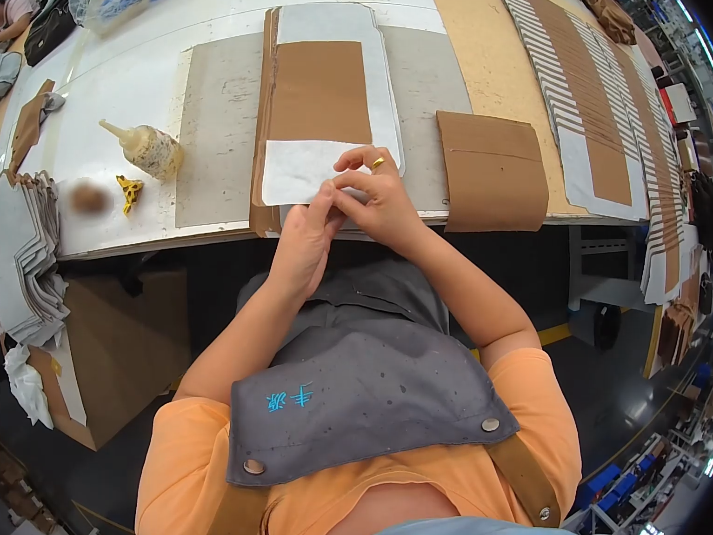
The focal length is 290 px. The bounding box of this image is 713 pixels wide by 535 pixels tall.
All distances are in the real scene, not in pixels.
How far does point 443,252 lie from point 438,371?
5.30 inches

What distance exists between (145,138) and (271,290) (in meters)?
0.269

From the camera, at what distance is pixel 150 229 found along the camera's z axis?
36.0 centimetres

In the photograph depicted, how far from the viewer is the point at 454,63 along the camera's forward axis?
0.402 meters

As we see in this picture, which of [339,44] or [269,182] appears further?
[339,44]

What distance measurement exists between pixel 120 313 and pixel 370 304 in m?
0.664

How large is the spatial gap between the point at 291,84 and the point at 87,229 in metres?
0.435

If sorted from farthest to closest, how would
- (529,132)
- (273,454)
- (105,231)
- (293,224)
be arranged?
(529,132) > (105,231) > (293,224) > (273,454)

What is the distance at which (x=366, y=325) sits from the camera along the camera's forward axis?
31.6 centimetres

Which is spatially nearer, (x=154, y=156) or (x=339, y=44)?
(x=154, y=156)

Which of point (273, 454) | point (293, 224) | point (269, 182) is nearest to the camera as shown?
point (273, 454)

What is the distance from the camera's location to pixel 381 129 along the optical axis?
36.6 cm

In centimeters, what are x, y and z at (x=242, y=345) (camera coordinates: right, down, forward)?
(-11.6, 8.1, 27.2)

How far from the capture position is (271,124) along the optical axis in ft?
1.102

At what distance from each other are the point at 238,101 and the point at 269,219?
21.1cm

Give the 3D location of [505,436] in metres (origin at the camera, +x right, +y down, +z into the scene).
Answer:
(0.116, 0.126, 0.167)

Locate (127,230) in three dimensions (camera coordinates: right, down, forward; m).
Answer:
(-0.370, -0.060, 0.354)

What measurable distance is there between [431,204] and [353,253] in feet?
0.549

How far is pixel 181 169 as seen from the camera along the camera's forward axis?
36.7cm

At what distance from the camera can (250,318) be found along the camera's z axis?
0.273 metres

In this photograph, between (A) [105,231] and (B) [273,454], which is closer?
(B) [273,454]

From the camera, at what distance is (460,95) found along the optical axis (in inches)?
16.01

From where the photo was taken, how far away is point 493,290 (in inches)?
12.43
